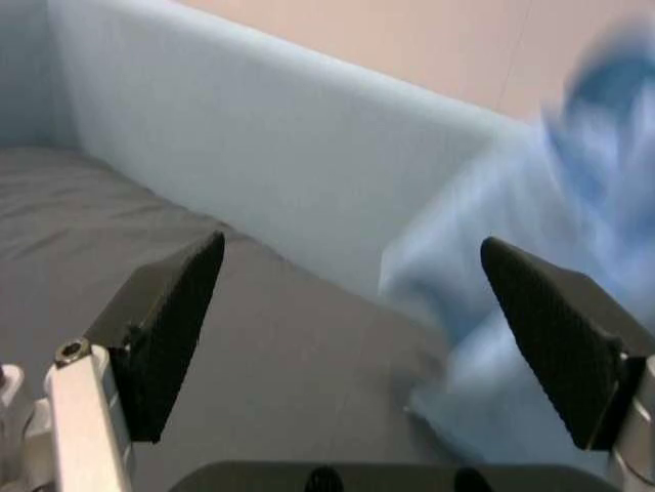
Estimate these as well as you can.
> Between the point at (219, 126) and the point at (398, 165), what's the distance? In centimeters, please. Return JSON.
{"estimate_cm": 44.0}
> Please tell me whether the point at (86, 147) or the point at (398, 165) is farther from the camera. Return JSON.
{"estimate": "point at (86, 147)"}
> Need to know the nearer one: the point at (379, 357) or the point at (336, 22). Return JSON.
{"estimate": "point at (379, 357)"}
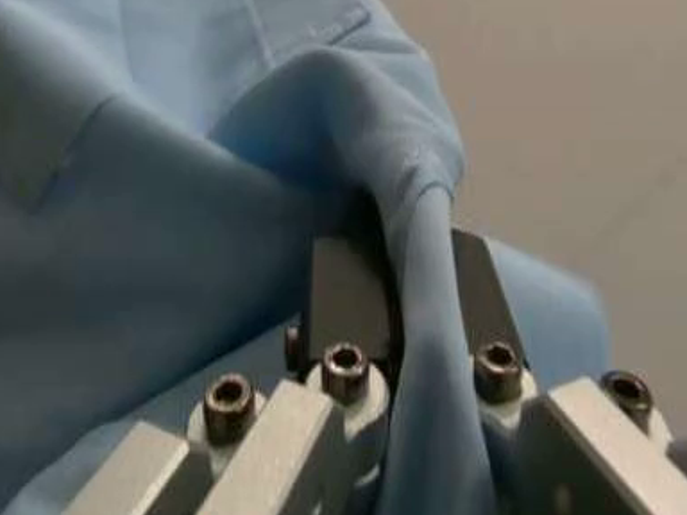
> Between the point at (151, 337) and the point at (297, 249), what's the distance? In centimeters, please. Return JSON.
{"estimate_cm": 4.3}
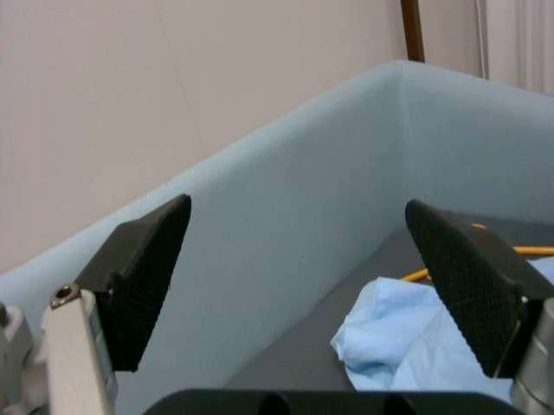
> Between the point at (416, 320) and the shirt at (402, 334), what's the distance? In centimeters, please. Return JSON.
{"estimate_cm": 3.6}
